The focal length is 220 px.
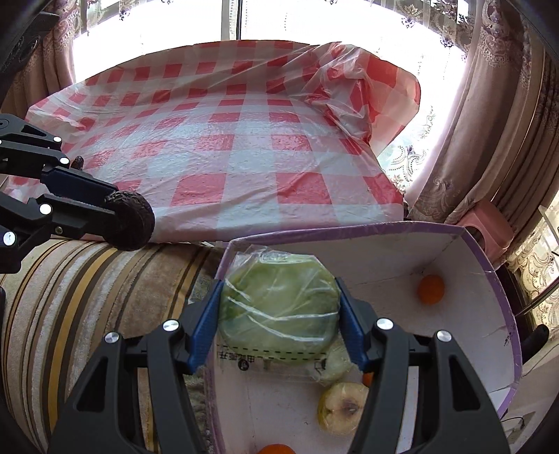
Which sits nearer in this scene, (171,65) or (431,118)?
(171,65)

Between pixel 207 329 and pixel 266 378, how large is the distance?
0.163 metres

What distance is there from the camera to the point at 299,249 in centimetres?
19.5

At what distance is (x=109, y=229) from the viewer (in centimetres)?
9.6

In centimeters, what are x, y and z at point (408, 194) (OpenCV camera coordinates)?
(72.8, -19.9, 103.9)

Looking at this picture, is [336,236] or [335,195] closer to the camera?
[336,236]

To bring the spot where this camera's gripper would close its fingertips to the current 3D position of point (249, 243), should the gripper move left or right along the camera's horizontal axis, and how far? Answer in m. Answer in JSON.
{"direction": "left", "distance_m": 0.024}

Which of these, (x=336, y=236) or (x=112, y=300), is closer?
(x=112, y=300)

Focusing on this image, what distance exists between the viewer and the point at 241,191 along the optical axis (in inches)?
8.65

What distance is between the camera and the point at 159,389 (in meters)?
0.042

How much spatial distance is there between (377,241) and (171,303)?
8.01 inches

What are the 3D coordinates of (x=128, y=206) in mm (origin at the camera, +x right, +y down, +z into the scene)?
(-85, -13, 100)

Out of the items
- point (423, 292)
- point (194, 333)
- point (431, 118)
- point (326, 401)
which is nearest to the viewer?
point (194, 333)

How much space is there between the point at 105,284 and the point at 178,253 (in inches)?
3.15

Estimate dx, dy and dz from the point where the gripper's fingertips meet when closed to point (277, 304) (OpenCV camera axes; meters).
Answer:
(-0.002, -0.002, -0.033)

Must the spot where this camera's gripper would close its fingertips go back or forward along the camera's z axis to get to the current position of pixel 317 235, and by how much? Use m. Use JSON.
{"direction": "forward", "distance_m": 0.059}

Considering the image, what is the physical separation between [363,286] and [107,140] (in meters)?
0.555

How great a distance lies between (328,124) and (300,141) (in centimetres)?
11.2

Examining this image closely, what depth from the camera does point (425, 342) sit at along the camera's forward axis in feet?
0.208

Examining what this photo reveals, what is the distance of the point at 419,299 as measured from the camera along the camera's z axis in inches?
10.32

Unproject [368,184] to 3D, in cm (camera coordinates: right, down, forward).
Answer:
(11.1, -5.6, 24.7)

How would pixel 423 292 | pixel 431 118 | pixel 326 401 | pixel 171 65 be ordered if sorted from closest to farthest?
pixel 326 401 → pixel 423 292 → pixel 171 65 → pixel 431 118

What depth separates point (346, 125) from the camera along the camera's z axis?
0.319 metres

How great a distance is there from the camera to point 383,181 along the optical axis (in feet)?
0.816

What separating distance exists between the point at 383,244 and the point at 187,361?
0.217 meters

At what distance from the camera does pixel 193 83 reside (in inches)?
19.06

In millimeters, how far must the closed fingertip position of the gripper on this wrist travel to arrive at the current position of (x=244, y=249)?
56
